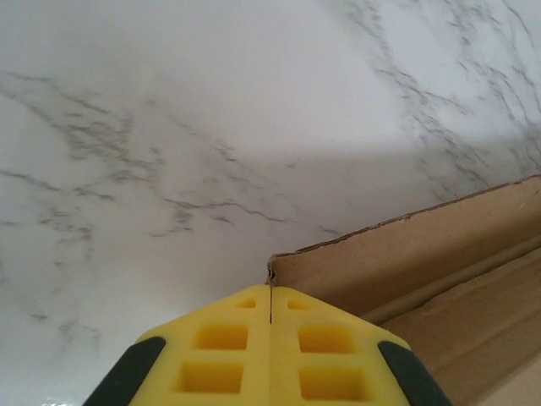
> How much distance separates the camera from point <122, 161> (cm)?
10.3
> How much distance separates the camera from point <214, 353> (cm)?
6.0
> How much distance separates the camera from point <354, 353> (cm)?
6.2
